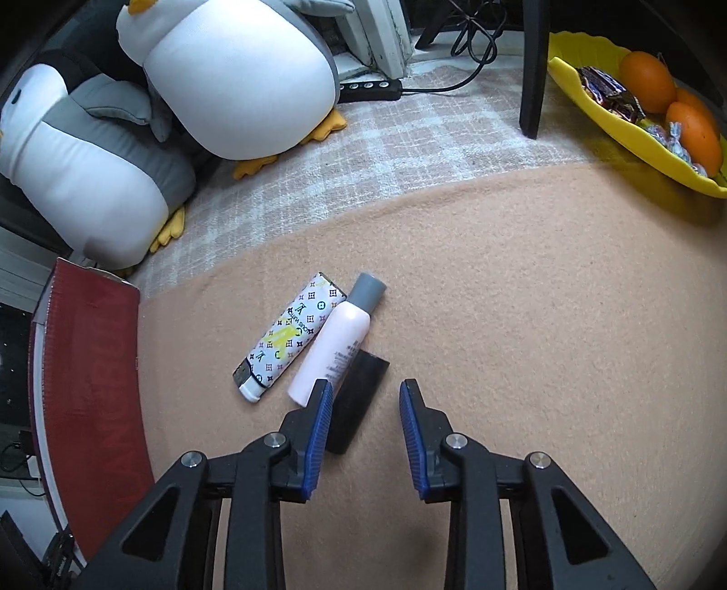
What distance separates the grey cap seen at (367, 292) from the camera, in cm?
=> The grey cap seen at (367, 292) sits about 13.0 cm away.
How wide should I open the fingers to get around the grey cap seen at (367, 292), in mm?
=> I'd estimate 14 mm.
